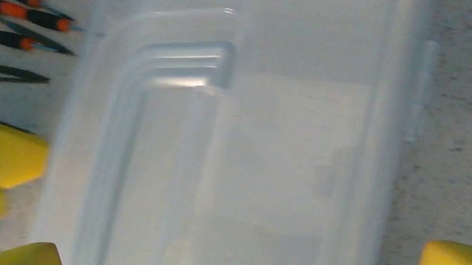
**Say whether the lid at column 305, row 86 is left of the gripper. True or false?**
False

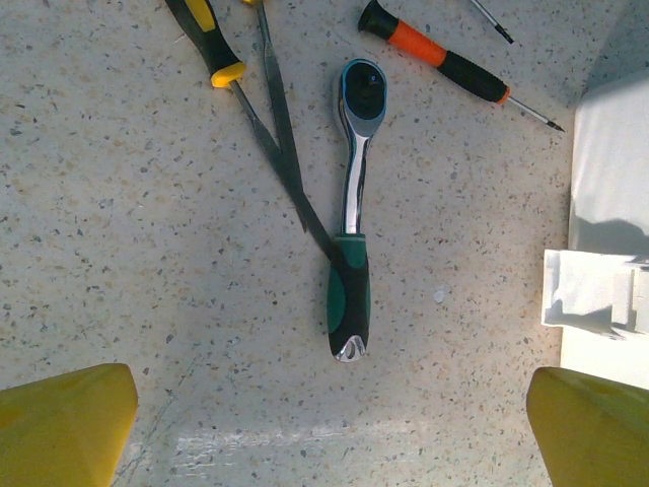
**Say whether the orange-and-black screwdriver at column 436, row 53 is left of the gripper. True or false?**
False

